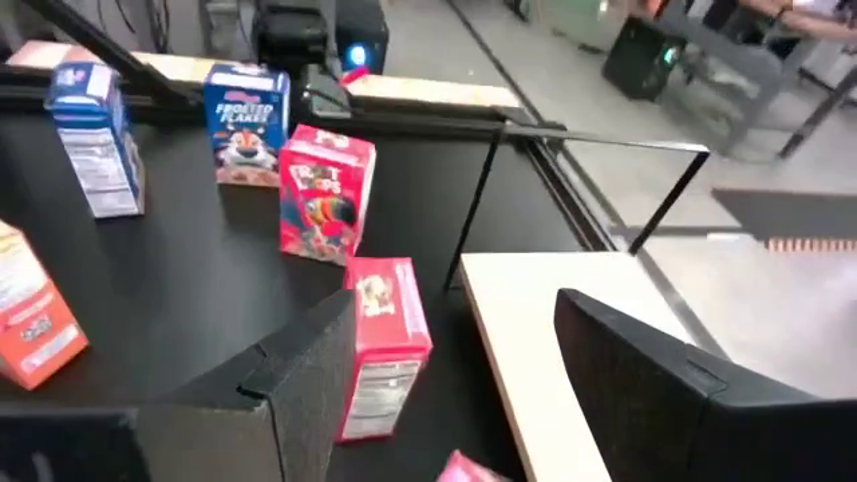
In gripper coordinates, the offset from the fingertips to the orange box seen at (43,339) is 0.26m to the left, 0.11m down and 0.15m forward.
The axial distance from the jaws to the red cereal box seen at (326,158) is 0.26m.
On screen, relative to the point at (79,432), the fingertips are higher.
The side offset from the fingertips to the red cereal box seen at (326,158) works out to 0.09m to the left.
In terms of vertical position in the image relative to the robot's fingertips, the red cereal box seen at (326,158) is further up.
